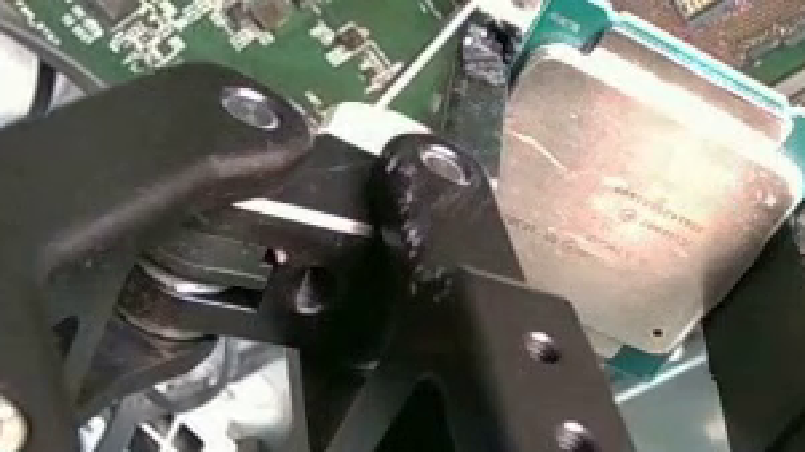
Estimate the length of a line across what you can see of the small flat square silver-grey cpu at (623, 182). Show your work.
Actual span ≈ 4.0 cm
Edge pixels: (504, 115), (753, 255)
Span in the image = sqrt((753 - 504)^2 + (255 - 115)^2) = 286 px
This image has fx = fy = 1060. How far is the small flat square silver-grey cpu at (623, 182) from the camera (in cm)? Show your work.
Distance = focal length * actual span / span in the image = 1060 * 4.0 / 286 = 14.8 cm
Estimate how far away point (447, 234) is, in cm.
10.8
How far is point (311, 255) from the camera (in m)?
0.114
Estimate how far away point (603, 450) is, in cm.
8.1
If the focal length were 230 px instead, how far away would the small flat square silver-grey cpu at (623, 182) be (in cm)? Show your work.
Distance = focal length * actual span / span in the image = 230 * 4.0 / 286 = 3.2 cm
